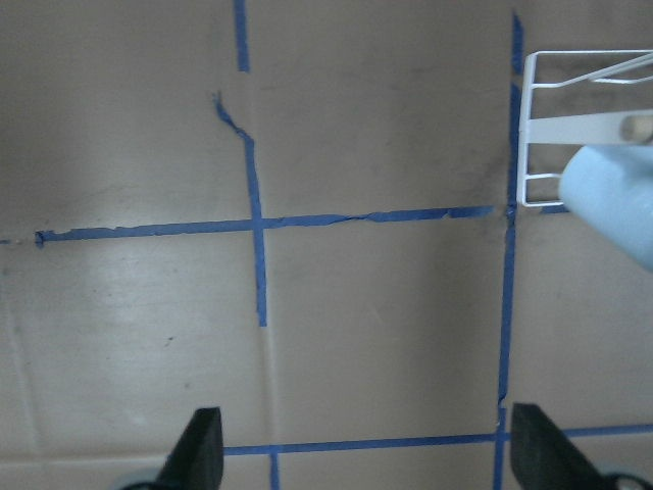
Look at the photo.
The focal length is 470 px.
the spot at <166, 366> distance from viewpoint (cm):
47.1
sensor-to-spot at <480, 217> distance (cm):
44.1
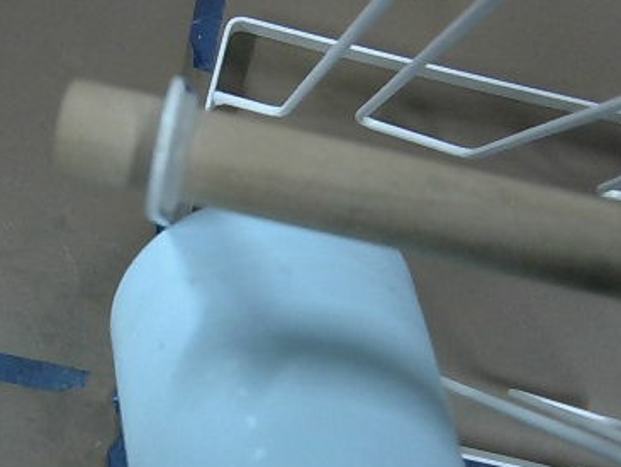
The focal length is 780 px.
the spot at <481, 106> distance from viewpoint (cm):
28.8
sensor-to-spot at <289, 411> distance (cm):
13.0
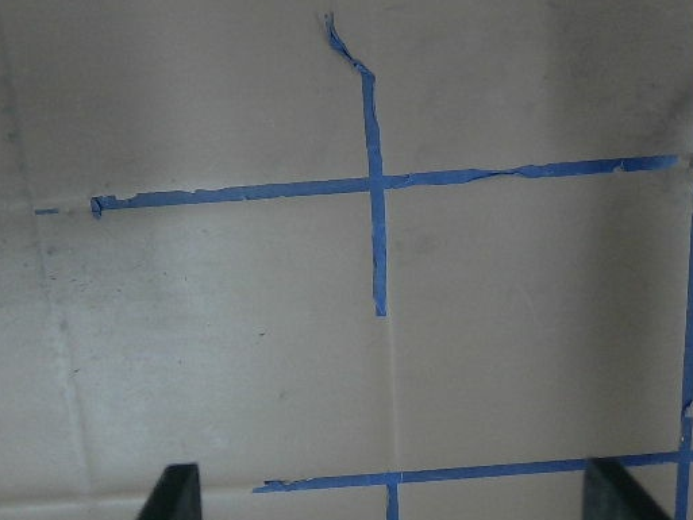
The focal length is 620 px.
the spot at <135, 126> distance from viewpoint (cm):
44.0
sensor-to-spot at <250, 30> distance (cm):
42.6
